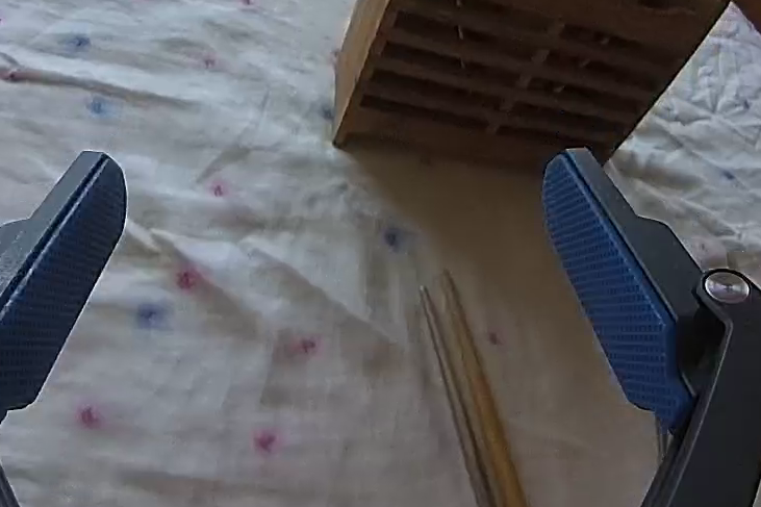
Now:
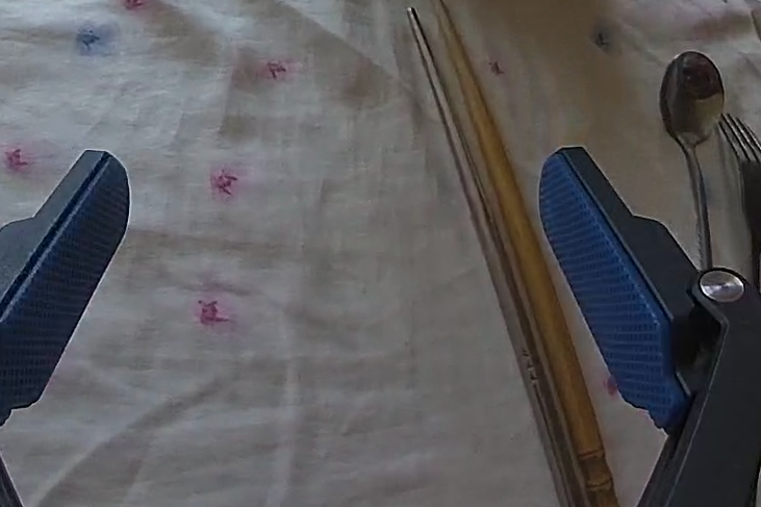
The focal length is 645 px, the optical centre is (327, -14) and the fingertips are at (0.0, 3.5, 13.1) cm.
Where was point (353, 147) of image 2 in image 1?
[371, 411]
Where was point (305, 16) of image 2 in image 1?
[333, 299]
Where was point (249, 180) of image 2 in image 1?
[285, 440]
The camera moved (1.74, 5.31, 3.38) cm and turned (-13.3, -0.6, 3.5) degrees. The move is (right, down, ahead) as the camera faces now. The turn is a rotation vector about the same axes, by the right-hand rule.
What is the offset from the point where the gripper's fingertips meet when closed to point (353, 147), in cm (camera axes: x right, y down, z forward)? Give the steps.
Match in image 1: (371, 411)
Lens distortion: too large to triangulate
Depth ~ 18.5 cm
Right of the camera = (x - centre x) * depth / focal length = (353 - 327) * 18.5 / 645 = 0.7 cm
Down from the camera = (y - centre y) * depth / focal length = (147 - (-14)) * 18.5 / 645 = 4.6 cm
From the fingertips = (right, down, depth) - fingertips = (0.7, 4.6, 18.5) - (0.0, 3.5, 13.1) = (0.7, 1.1, 5.4) cm
If I closed now, would that point be between the fingertips? no
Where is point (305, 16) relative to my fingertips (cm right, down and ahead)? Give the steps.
Match in image 1: (333, 299)
Lens distortion: too large to triangulate
Depth ~ 21.3 cm
Right of the camera = (x - centre x) * depth / focal length = (305 - 327) * 21.3 / 645 = -0.7 cm
Down from the camera = (y - centre y) * depth / focal length = (16 - (-14)) * 21.3 / 645 = 1.0 cm
From the fingertips = (right, down, depth) - fingertips = (-0.7, 1.0, 21.3) - (0.0, 3.5, 13.1) = (-0.7, -2.5, 8.2) cm
If I closed now, would that point be between the fingertips? no
